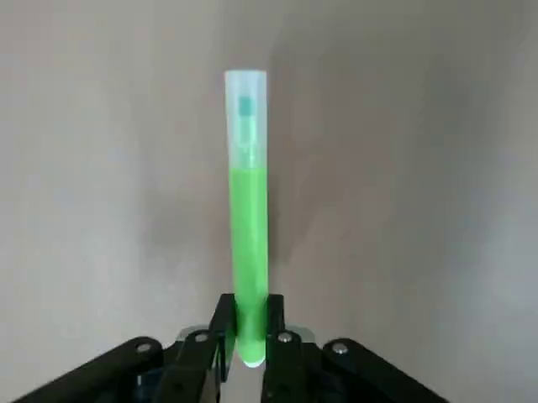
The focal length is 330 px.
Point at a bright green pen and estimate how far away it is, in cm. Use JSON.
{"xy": [247, 218], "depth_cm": 12.7}
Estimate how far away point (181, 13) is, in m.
0.178
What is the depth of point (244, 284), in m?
0.135
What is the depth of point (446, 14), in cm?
18.2
